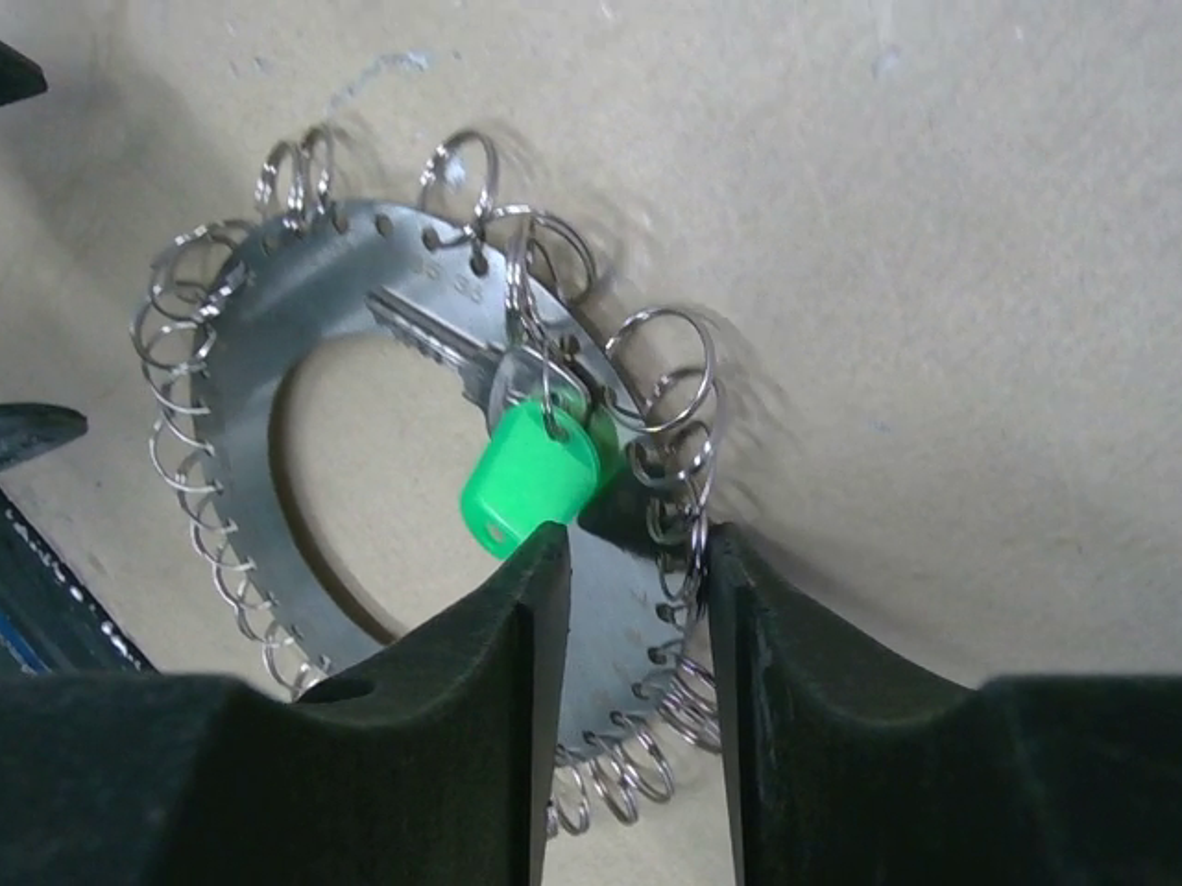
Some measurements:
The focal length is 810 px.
The estimated width of the green key at x=530, y=488 is 0.022m.
